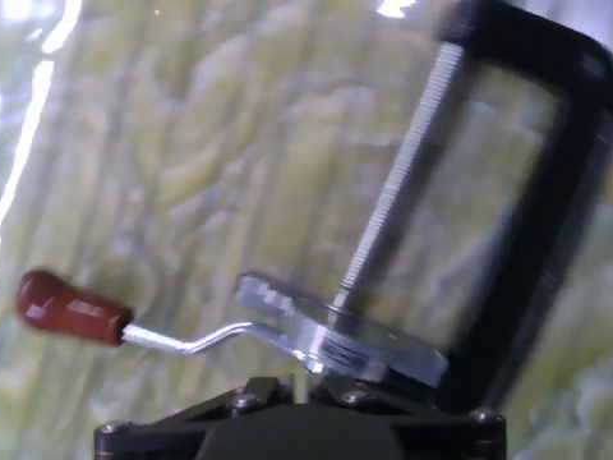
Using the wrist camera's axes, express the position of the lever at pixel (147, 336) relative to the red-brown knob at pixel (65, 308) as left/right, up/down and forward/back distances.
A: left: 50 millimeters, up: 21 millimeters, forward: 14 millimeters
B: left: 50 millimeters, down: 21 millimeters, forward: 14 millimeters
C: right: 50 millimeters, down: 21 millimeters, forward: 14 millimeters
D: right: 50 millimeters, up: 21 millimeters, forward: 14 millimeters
C
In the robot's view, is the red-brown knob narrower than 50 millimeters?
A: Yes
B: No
A
